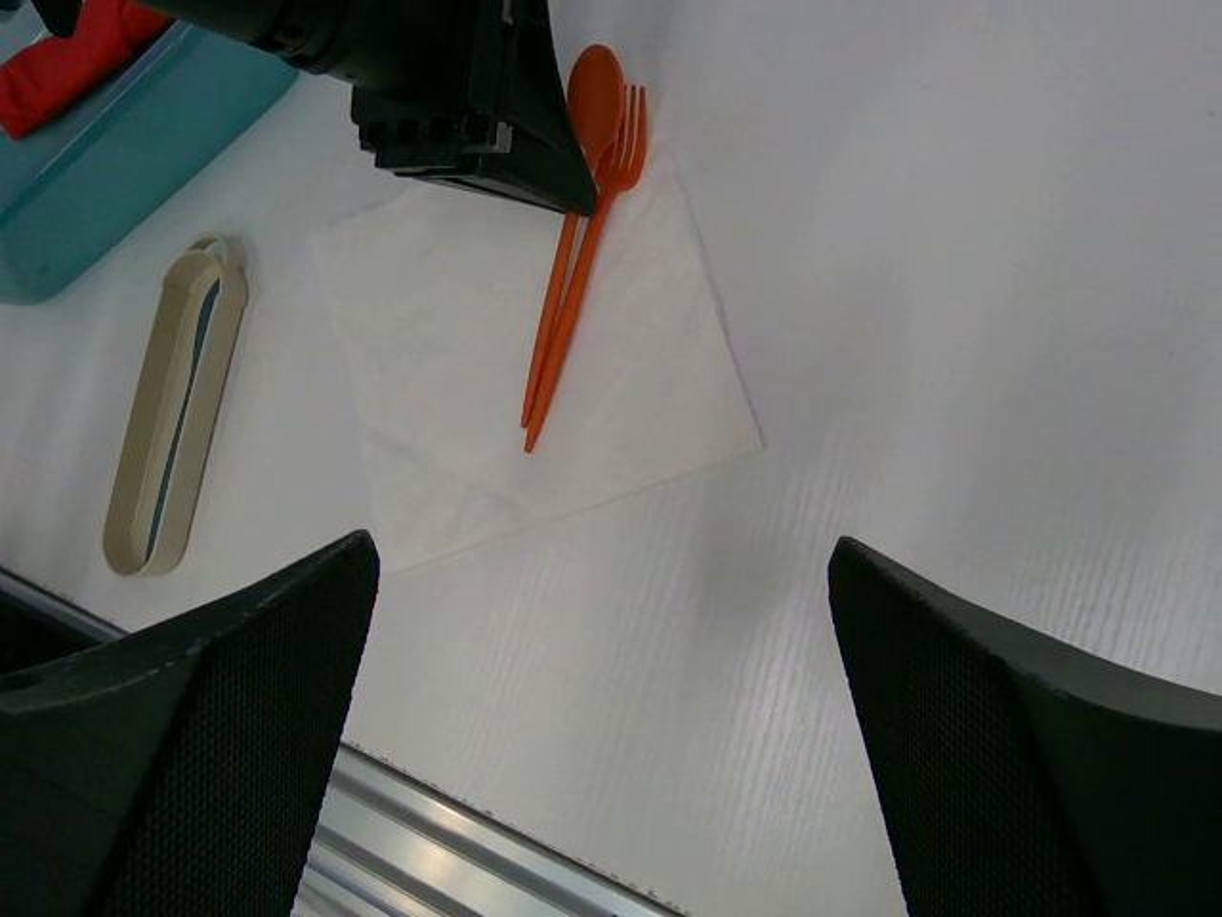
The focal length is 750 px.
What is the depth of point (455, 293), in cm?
38.4
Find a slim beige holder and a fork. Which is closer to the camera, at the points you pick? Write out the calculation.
Slim beige holder: pixel (197, 323), depth ≈ 45.0 cm
Fork: pixel (621, 167), depth ≈ 35.1 cm
Depths: 35.1 < 45.0
Answer: fork
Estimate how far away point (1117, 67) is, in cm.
28.4
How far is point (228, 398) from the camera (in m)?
0.437
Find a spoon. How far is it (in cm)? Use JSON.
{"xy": [596, 81], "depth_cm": 34.6}
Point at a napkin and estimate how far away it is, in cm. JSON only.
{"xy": [434, 276], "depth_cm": 39.1}
